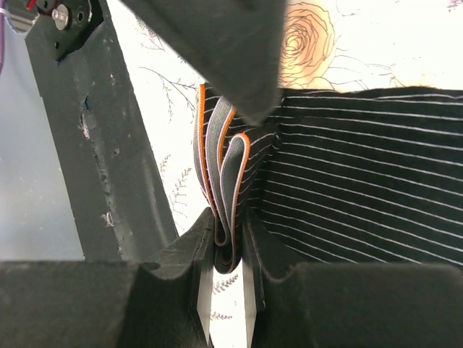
The striped cloth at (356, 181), relative to the gripper: left side or right side?
Right

